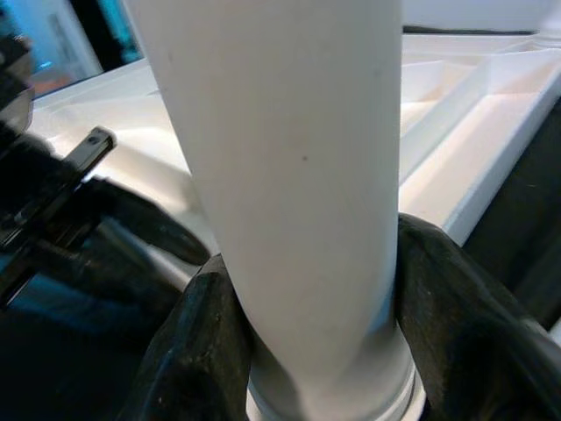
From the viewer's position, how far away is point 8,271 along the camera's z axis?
0.149 m

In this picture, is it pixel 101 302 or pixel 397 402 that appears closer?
pixel 397 402

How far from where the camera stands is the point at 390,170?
0.198ft

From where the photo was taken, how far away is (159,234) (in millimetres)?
172

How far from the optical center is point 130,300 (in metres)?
0.154

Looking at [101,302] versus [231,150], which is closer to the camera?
[231,150]

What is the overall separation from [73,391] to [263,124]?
14.4 centimetres

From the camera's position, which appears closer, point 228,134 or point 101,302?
point 228,134

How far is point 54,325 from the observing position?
0.510 feet

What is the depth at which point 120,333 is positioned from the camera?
0.152 meters

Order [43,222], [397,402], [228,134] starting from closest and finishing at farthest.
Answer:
[228,134] < [397,402] < [43,222]

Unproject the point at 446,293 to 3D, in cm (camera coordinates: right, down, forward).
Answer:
(2.8, 1.5, 6.1)

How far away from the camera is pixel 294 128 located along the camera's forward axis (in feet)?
0.174

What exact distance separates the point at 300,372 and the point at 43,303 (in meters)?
0.139

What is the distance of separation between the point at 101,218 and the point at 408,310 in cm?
15.7

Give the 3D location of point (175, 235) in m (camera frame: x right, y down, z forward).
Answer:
(-0.051, 0.014, 0.172)

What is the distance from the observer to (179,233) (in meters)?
0.173

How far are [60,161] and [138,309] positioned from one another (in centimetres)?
8.0

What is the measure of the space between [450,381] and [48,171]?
17.2 centimetres

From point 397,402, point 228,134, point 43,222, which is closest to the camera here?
point 228,134

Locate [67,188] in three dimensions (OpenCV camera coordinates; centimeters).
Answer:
(-9.7, -0.8, 15.9)

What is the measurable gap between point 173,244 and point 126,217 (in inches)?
1.13

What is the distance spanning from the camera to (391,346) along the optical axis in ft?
0.252
